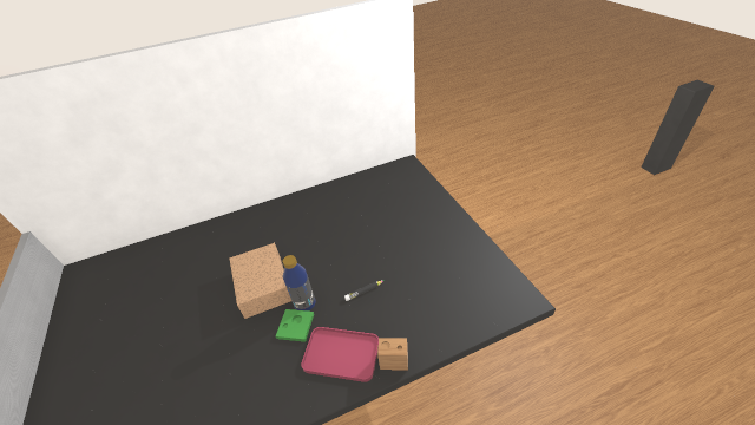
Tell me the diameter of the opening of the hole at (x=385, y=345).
Roughly 1.9 centimeters.

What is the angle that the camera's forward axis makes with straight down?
Roughly 48 degrees.

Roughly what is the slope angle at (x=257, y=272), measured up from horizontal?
Roughly 0 degrees.

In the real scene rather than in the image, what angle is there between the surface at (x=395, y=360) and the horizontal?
Roughly 89 degrees.

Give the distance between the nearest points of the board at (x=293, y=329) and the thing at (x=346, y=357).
Roughly 1.3 centimeters.

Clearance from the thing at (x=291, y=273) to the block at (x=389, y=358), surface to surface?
Roughly 21.7 centimeters.

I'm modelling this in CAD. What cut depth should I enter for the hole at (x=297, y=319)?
Roughly 1.0 centimeters.

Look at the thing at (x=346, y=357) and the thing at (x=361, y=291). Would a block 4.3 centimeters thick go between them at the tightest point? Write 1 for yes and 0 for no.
1

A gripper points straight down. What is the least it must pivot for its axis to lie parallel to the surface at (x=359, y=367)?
Roughly 90 degrees.

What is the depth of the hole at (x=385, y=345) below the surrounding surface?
Roughly 0.4 centimeters.

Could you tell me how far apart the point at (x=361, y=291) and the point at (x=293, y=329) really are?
Roughly 19.3 centimeters.

